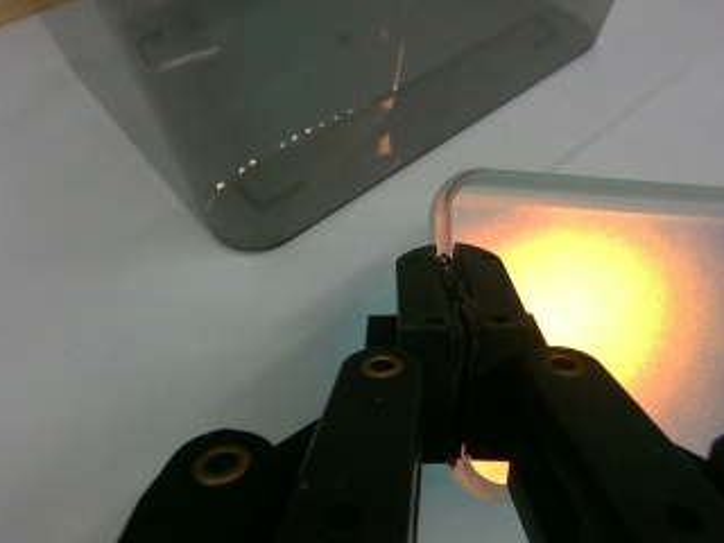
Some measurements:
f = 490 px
Give me the range from the camera to the spot at pixel <274, 238>.
Answer:
181 millimeters
Camera distance of the spot at pixel <483, 333>?
Answer:
74 millimeters
Using depth, how far is the spot at pixel <514, 356> from the spot at pixel <41, 460>?
Answer:
143 millimeters
